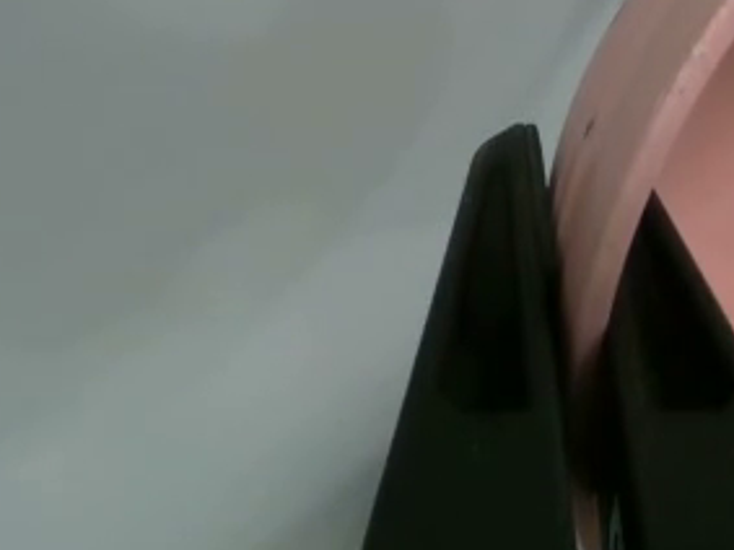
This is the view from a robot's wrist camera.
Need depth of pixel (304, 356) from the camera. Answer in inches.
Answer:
~11.3 in
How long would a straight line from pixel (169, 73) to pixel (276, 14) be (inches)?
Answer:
~0.9 in
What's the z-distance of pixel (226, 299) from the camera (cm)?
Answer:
~23.1 cm
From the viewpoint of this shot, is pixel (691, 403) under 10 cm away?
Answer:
yep
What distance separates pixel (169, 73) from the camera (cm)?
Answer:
~16.1 cm
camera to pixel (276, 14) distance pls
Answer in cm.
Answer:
~16.7 cm
